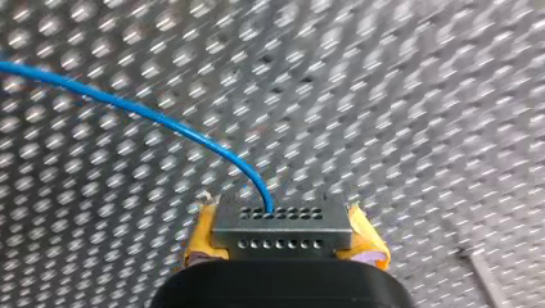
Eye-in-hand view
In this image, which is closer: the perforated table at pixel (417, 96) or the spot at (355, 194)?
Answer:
the perforated table at pixel (417, 96)
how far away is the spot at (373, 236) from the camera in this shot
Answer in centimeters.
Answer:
11.8 cm
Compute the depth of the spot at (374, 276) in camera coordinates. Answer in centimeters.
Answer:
8.4 cm
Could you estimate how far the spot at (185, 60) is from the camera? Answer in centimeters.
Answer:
22.1 cm
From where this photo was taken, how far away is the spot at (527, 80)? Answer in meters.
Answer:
0.228 m
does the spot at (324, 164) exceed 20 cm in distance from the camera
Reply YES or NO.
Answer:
YES
